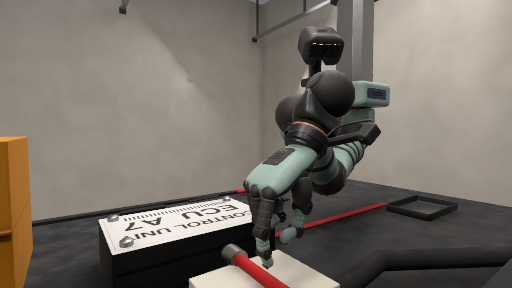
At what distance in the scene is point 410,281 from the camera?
1.651 ft

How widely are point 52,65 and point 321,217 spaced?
3.159 meters

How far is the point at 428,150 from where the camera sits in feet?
7.827

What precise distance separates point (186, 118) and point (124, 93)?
792 millimetres

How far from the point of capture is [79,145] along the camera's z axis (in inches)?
116.45

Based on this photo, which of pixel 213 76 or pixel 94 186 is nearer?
pixel 94 186

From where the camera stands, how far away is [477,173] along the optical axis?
2108 mm

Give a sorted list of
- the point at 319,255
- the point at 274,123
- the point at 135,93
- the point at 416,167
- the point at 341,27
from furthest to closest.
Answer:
the point at 274,123 > the point at 135,93 > the point at 416,167 > the point at 341,27 > the point at 319,255

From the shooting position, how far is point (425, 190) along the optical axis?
241.7 cm

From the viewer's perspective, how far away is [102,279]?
0.514 metres

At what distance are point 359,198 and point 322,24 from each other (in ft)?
9.102

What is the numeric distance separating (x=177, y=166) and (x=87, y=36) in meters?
1.770

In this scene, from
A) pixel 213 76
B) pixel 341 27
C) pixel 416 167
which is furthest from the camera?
pixel 213 76

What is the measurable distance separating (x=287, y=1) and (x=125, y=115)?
8.578 feet

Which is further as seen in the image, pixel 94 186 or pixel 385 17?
pixel 94 186

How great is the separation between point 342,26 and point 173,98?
291.3cm

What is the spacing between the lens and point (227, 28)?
392.2 cm

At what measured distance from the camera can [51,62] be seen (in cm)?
278.9

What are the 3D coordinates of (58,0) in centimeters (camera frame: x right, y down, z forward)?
(-201.6, -146.5, 280.1)

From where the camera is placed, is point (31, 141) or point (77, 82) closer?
point (31, 141)

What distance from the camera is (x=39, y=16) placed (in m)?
2.720

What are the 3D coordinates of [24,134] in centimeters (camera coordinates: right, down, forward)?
(-227.2, -9.3, 269.2)

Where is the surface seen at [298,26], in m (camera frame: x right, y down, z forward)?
(0.562, -1.553, 3.627)
